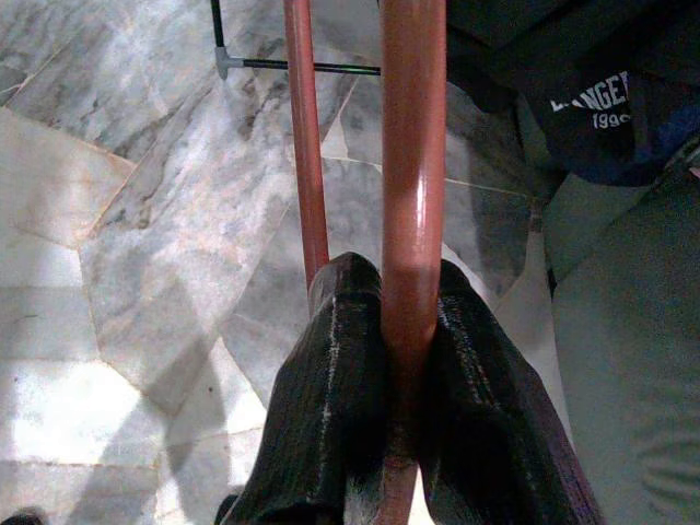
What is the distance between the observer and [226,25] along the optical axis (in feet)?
3.43

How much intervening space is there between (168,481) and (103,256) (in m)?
0.40

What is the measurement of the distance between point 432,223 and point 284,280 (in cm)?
77.4

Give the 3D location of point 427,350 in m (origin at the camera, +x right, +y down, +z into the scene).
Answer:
(0.011, 0.014, 0.066)

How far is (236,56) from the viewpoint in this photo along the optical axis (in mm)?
1012

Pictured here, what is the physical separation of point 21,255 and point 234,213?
37.7 centimetres

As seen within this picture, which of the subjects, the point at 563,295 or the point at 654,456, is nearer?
the point at 654,456

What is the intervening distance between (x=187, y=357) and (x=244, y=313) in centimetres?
11.8

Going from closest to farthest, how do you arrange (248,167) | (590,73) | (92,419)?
(590,73), (92,419), (248,167)

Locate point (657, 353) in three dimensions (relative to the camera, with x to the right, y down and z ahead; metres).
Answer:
(0.373, 0.116, 0.537)

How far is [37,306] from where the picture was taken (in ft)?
2.48

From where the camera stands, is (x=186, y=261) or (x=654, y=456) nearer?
(x=654, y=456)

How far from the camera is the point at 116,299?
77.6 centimetres

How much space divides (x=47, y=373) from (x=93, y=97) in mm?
566

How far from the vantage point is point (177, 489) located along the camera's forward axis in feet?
2.21

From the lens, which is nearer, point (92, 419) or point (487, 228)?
point (92, 419)

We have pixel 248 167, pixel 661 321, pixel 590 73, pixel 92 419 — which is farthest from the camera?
pixel 248 167

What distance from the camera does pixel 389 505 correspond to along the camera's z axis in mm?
76

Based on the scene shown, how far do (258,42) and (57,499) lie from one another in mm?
964

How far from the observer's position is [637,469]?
58.0 centimetres

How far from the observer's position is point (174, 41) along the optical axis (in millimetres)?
1010

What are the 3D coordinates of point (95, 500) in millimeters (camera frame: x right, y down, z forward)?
(-376, 358, 658)

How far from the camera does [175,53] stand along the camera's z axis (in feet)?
3.27
